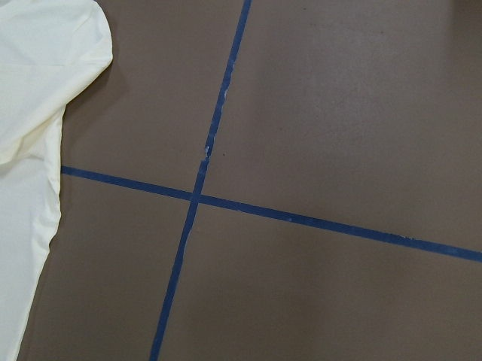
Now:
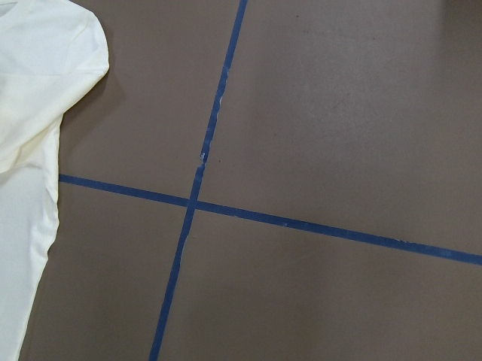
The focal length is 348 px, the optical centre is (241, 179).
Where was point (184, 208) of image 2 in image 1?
[188, 202]
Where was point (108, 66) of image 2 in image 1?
[111, 57]
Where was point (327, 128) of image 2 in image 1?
[333, 123]
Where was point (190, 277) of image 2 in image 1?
[192, 271]
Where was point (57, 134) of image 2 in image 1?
[60, 126]
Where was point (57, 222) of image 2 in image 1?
[59, 215]
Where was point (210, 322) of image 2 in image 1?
[213, 316]
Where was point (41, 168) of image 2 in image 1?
[43, 160]
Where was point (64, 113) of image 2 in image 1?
[66, 105]
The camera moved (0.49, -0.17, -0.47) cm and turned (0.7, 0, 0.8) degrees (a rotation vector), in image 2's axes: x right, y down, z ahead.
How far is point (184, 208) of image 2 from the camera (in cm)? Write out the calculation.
Same point in image 1: (188, 202)
Lens distortion: small
Corrected for the turn = (188, 202) rotated by (-0.7, 0, -0.8) degrees = (188, 207)
Disparity in x = 188 - 184 = 4 px, too small to triangulate
Estimated depth: about 41.3 cm
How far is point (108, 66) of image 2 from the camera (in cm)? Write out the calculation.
Same point in image 1: (111, 57)
Lens distortion: small
Corrected for the turn = (111, 57) rotated by (-0.7, 0, -0.8) degrees = (110, 64)
Disparity in x = 110 - 108 = 2 px, too small to triangulate
Estimated depth: about 47.1 cm
